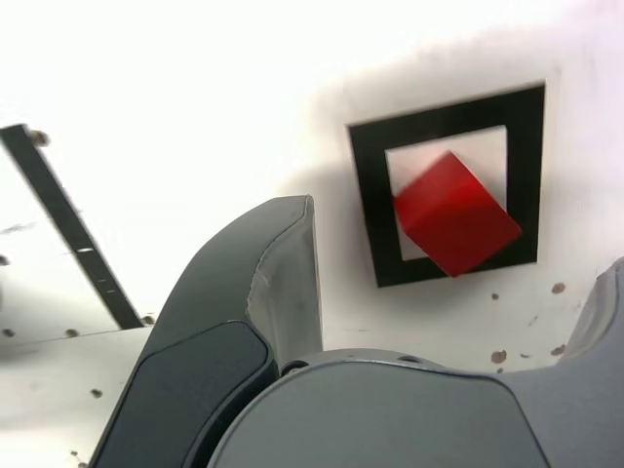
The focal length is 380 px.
### In this picture, how far from the camera is the spot at pixel (412, 21)?
Approximately 0.173m.

### The spot at pixel (596, 92) — depth?
Maybe 0.183m.

### I need to know: is the spot at pixel (436, 97) over 0.1m from the camera?
Yes

